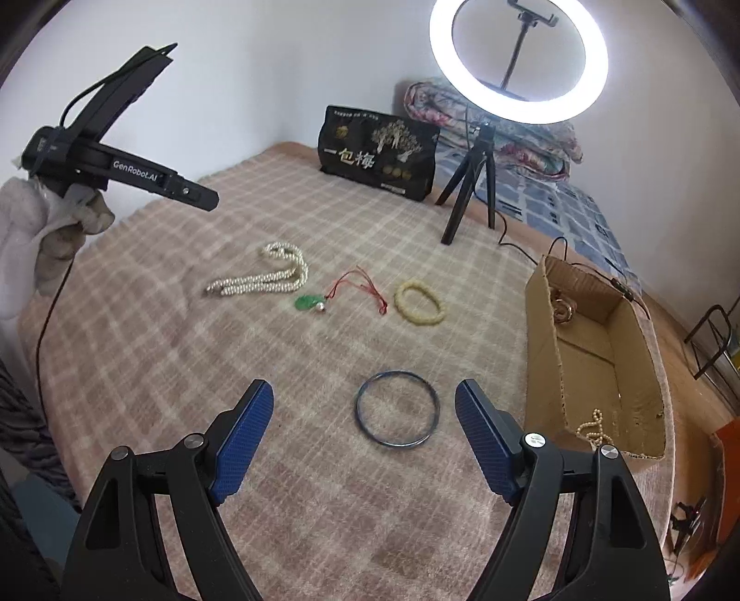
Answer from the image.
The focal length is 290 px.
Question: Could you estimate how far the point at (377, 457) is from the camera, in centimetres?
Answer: Approximately 19.0 centimetres.

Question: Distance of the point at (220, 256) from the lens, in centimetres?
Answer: I'd estimate 32.0 centimetres.

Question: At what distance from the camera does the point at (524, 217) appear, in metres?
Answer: About 0.586 metres.

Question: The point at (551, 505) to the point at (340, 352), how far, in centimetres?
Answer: Looks like 21.7 centimetres.

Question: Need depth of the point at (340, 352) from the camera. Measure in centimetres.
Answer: Estimated at 25.1 centimetres.

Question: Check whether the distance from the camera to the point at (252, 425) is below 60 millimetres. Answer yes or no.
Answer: No

